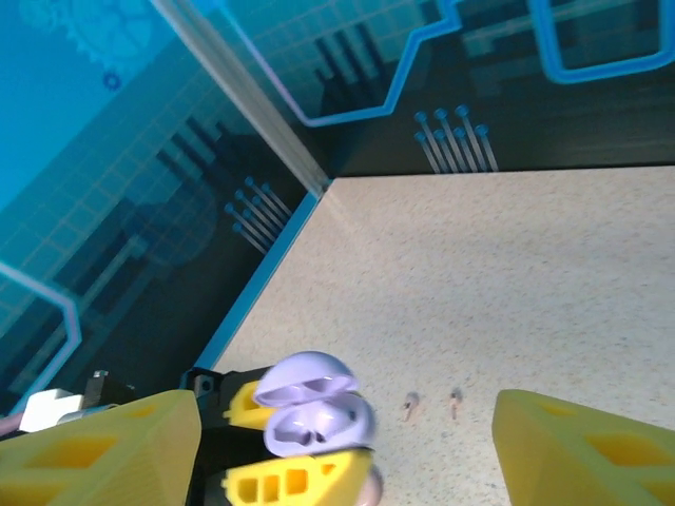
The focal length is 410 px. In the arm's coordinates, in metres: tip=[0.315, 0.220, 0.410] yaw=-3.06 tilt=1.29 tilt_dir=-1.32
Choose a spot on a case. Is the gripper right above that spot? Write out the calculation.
Case: at (316, 413)
Spot straight below the gripper: below the picture
Gap right in the picture ≈ -0.051 m
Gap up in the picture ≈ 0.036 m
Picture right, in the arm's axes = (cos(yaw), sin(yaw)) = (cos(-3.06), sin(-3.06)) = (-0.997, -0.082)
Picture up, in the arm's axes = (-sin(yaw), cos(yaw)) = (0.082, -0.997)
Move = gap right · picture right + gap up · picture up = -0.051 · (-0.997, -0.082) + 0.036 · (0.082, -0.997) = (0.054, -0.032) m
New position = tip + move = (0.315, 0.220) + (0.054, -0.032) = (0.369, 0.188) m
Distance to move = √(0.054² + (-0.032)²) = 0.063 m
Lined up (within 0.02 m)? 0.063 ≥ 0.02, so no
